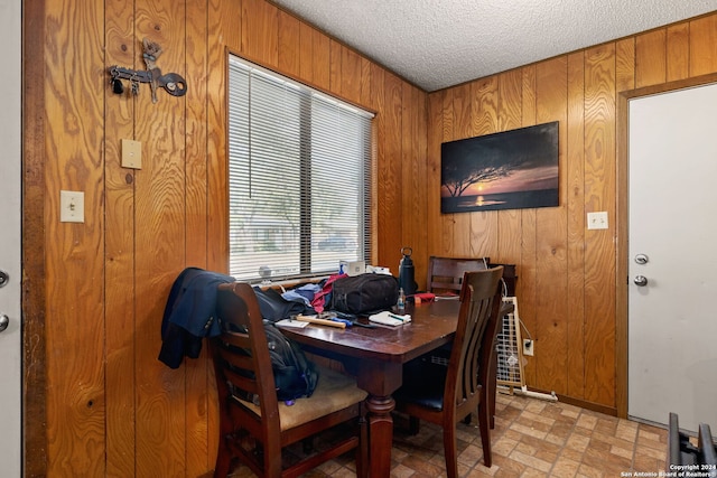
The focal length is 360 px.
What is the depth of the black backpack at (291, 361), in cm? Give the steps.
Opposite edges: (272, 323), (287, 402)
Real size across the view ~ 30.7 cm
Size in the image = sqrt((287 - 272)**2 + (402 - 323)**2) = 80 px
Depth = focal length * real size / size in the image = 360 * 30.7 / 80 = 138.2 cm
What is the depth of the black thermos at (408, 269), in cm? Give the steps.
Opposite edges: (403, 247), (409, 296)
Real size across the view ~ 31.5 cm
Size in the image = sqrt((409 - 403)**2 + (296 - 247)**2) = 49 px
Depth = focal length * real size / size in the image = 360 * 31.5 / 49 = 231.4 cm
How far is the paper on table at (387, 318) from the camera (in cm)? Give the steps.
Opposite edges: (369, 315), (410, 321)
Real size across the view ~ 19.1 cm
Size in the image = sqrt((410 - 369)**2 + (321 - 315)**2) = 41 px
Depth = focal length * real size / size in the image = 360 * 19.1 / 41 = 167.7 cm
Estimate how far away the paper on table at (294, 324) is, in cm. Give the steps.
Opposite edges: (275, 322), (308, 324)
Real size across the view ~ 14.5 cm
Size in the image = sqrt((308 - 275)**2 + (324 - 322)**2) = 33 px
Depth = focal length * real size / size in the image = 360 * 14.5 / 33 = 158.2 cm
